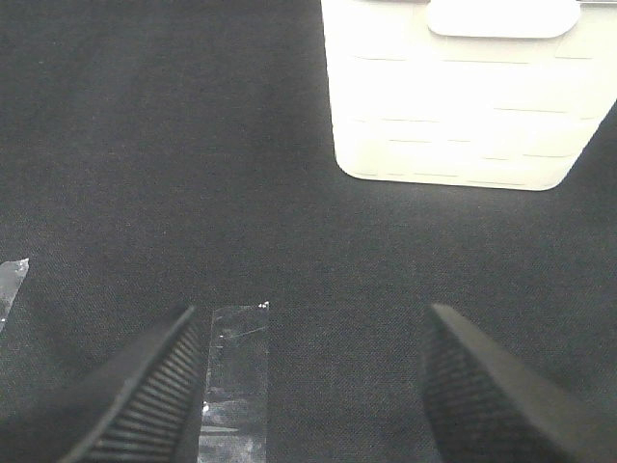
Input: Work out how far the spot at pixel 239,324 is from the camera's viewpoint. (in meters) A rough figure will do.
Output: 0.36 meters.
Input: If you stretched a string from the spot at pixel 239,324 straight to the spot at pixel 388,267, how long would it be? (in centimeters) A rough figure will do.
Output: 13 centimeters.
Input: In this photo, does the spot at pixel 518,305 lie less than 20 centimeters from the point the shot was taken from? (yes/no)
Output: No.
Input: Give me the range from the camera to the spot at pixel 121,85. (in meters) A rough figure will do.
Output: 0.55 meters.
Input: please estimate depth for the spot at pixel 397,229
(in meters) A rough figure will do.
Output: 0.42 meters.
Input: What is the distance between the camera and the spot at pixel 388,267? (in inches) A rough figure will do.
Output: 15 inches.
